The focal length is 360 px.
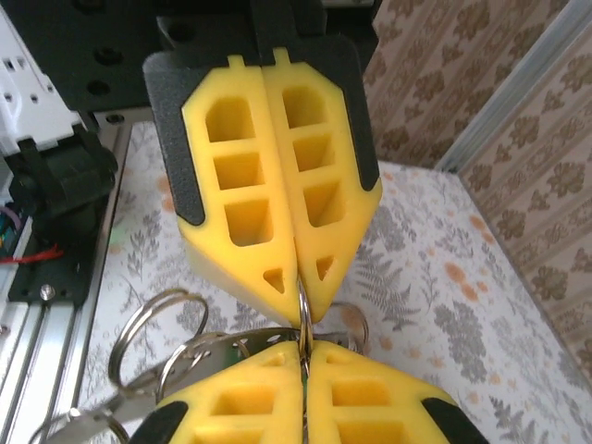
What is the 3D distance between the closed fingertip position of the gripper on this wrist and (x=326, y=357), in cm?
1.4

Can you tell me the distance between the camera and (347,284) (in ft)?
1.753

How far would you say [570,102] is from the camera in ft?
2.180

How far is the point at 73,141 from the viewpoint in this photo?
1.129 feet

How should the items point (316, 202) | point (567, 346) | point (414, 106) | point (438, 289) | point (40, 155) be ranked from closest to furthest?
point (316, 202) < point (40, 155) < point (438, 289) < point (567, 346) < point (414, 106)

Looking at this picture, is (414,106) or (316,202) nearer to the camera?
(316,202)

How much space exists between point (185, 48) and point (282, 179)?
37 mm

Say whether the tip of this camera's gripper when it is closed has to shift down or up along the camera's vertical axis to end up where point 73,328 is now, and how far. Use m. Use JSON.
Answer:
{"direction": "down", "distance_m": 0.077}

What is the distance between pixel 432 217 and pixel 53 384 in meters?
0.642

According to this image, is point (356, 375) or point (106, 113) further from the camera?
point (106, 113)

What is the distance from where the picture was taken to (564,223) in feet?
2.150

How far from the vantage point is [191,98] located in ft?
0.263

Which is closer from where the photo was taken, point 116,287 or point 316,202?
point 316,202

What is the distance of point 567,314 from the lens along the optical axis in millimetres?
635

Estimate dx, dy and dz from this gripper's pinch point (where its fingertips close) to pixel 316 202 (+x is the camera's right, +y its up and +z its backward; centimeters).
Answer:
(0.4, 4.1, -0.2)

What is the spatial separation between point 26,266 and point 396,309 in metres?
0.473

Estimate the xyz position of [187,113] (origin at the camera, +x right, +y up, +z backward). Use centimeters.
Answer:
(-2.5, 2.4, -8.0)

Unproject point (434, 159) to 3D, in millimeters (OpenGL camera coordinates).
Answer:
(342, 157, -908)

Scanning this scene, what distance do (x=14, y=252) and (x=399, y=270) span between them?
0.523m

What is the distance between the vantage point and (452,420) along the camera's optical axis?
2.25 inches

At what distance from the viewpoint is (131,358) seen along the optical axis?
0.376 m

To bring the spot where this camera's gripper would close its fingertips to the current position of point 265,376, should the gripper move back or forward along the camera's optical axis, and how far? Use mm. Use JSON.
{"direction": "back", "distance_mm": 21}

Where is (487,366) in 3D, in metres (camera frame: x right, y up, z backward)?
(0.277, -0.212, -0.524)

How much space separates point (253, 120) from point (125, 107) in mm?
56

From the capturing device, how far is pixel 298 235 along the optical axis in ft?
0.284

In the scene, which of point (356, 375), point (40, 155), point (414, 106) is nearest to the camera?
point (356, 375)
